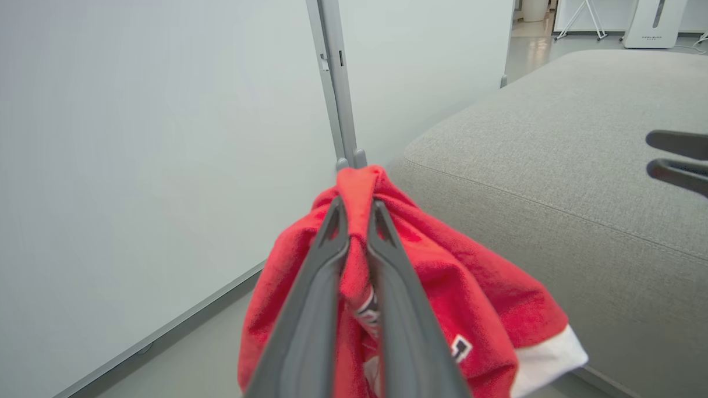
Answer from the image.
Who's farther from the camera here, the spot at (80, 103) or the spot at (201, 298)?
the spot at (201, 298)
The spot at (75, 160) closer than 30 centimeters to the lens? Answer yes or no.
no
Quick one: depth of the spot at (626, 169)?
37.1 centimeters
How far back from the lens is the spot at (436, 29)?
86.6 centimeters
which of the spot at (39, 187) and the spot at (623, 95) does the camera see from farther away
the spot at (623, 95)
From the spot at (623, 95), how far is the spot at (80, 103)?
96.0 centimeters
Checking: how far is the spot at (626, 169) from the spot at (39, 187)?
82.4 centimeters
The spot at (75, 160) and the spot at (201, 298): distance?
36.8 centimeters
